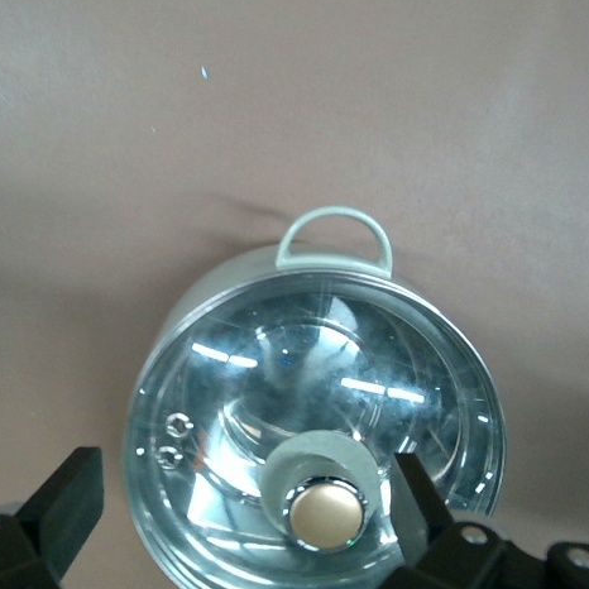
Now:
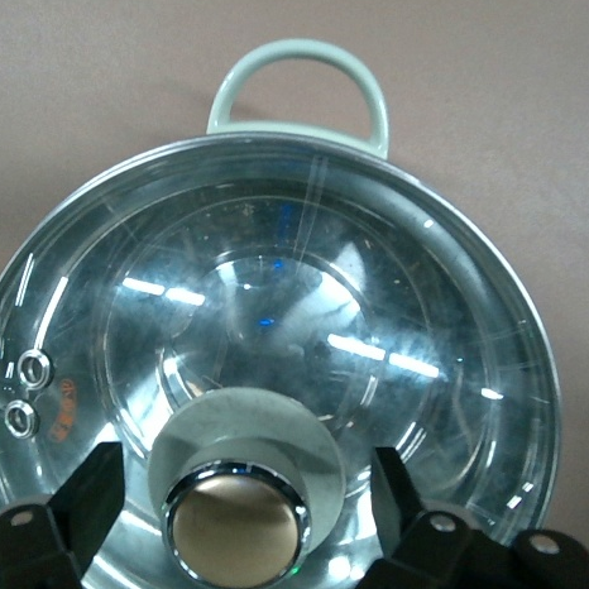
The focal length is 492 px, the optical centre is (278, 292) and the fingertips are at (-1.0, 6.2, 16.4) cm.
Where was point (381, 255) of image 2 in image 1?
[380, 322]
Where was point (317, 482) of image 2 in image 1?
[365, 483]
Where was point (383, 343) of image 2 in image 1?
[383, 381]
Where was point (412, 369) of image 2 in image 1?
[404, 398]
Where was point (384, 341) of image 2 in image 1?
[384, 380]
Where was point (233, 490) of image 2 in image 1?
[322, 492]
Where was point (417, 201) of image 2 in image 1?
[407, 302]
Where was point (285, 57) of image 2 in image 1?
[325, 216]
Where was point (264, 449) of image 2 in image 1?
[335, 467]
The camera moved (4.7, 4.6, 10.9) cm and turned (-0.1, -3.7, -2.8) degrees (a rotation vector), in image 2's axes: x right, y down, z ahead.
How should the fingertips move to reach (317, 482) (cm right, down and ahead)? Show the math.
Match in image 1: (365, 483)
Lens distortion: small
Without the rotation = (365, 483) rotated by (0.1, 3.7, 2.8) degrees = (389, 489)
Shift in x = 389 − 317 = 72 px
Pixels from centre = 389 − 278 = 111 px
Depth = (focal length × move right − pixels from centre × move ahead) ÷ shift = (492 × 4.7 − 111 × 10.9) ÷ 72 = (2312.4 − 1209.9) ÷ 72 = 1102.5 ÷ 72 = 15.3 cm
Right of the camera = (x − centre x) × depth ÷ focal length = (317 − 278) × 15.3 ÷ 492 = 1.2 cm
Down from the camera = (y − centre y) × depth ÷ focal length = (482 − 292) × 15.3 ÷ 492 = 5.9 cm
From the fingertips = (right, down, depth) − fingertips = (1.2, 5.9, 15.3) − (-1.0, 6.2, 16.4) = (2.2, -0.3, -1.1) cm
Between the fingers? maybe
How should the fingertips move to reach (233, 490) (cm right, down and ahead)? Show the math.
Match in image 1: (322, 492)
Lens distortion: small
Without the rotation = (322, 492) rotated by (0.1, 3.7, 2.8) degrees = (344, 495)
Shift in x = 344 − 233 = 111 px
Pixels from centre = 344 − 278 = 66 px
Depth = (focal length × move right − pixels from centre × move ahead) ÷ shift = (492 × 4.7 − 66 × 10.9) ÷ 111 = (2312.4 − 719.4) ÷ 111 = 1593 ÷ 111 = 14.4 cm
Right of the camera = (x − centre x) × depth ÷ focal length = (233 − 278) × 14.4 ÷ 492 = -1.3 cm
Down from the camera = (y − centre y) × depth ÷ focal length = (490 − 292) × 14.4 ÷ 492 = 5.8 cm
From the fingertips = (right, down, depth) − fingertips = (-1.3, 5.8, 14.4) − (-1.0, 6.2, 16.4) = (-0.3, -0.4, -2.0) cm
Between the fingers? yes
